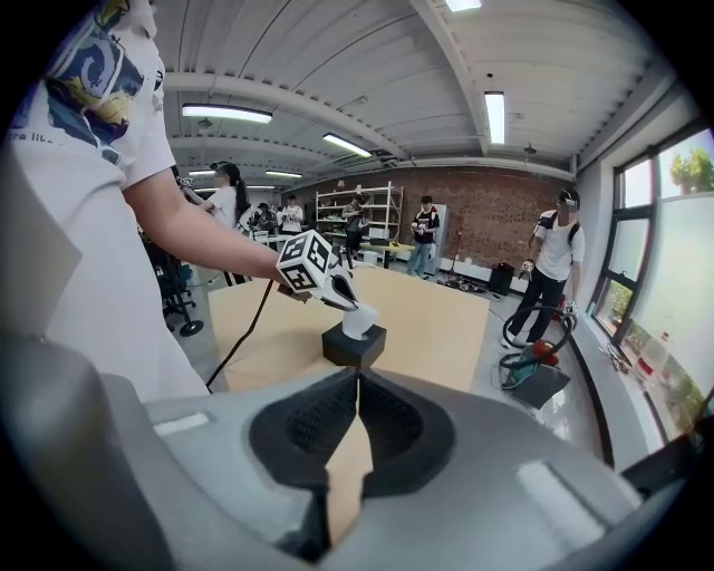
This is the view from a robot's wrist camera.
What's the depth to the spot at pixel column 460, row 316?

60.5cm

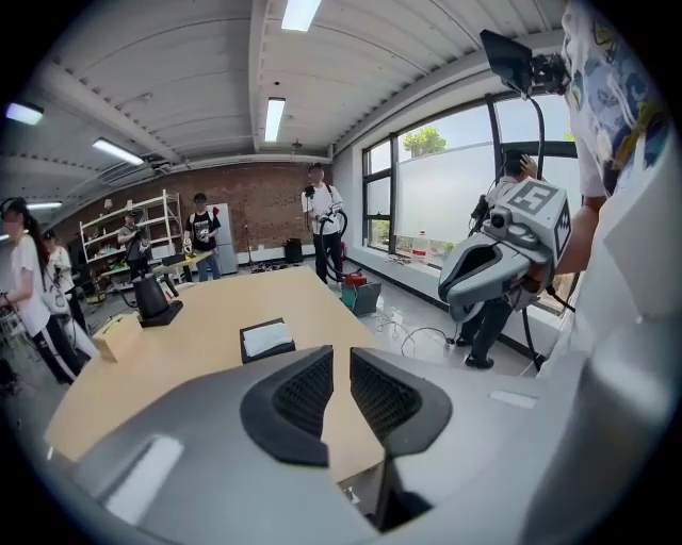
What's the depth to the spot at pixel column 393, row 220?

269.9cm

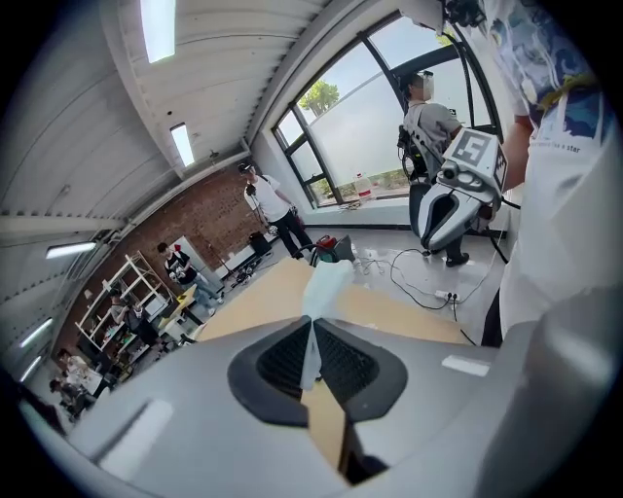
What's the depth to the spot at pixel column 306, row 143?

253.3cm

